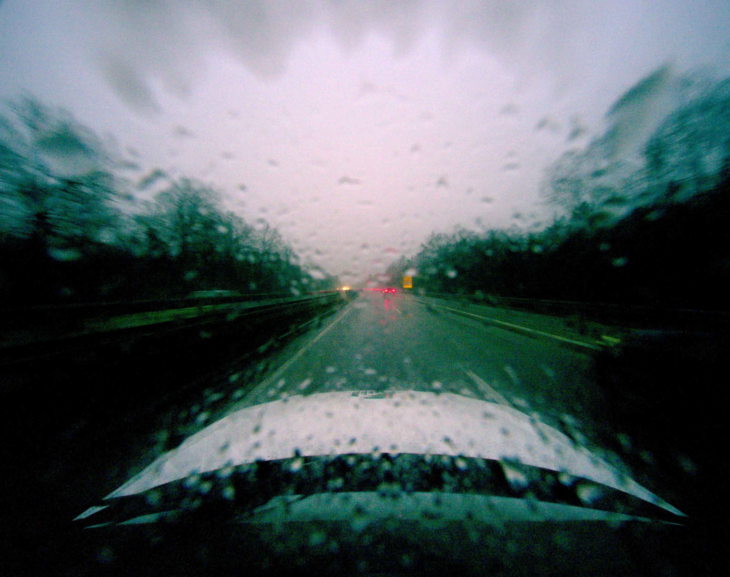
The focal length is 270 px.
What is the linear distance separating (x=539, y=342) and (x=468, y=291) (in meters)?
19.1

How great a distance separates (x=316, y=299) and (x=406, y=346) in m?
13.4

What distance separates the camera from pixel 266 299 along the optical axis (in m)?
10.3

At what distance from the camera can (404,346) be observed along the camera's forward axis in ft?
23.5

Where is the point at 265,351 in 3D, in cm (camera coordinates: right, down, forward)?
(-265, 162, 691)

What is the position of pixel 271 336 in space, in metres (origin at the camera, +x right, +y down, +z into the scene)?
(-2.93, 1.45, 8.08)

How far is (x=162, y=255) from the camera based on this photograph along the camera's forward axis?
4229cm

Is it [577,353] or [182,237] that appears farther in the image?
[182,237]

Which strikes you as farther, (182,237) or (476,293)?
(182,237)

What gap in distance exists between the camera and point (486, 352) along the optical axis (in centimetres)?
633

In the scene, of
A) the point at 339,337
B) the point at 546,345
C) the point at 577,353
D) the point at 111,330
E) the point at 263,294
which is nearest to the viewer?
the point at 111,330

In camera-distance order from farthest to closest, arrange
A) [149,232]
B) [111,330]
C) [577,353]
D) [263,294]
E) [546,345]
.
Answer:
1. [149,232]
2. [263,294]
3. [546,345]
4. [577,353]
5. [111,330]

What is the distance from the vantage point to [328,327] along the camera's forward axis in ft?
34.7

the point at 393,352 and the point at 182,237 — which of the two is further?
the point at 182,237

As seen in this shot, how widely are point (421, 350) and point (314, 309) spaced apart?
40.4ft

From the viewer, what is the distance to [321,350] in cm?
666

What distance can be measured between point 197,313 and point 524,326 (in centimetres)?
1043

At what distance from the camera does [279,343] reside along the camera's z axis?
7.73 m

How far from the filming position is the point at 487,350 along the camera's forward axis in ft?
21.2

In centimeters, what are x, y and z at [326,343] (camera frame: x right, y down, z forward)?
(-120, 154, 748)

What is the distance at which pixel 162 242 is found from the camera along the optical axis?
42.1 metres

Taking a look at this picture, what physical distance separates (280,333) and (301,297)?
7101 millimetres

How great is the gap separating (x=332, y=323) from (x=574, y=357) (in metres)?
8.60
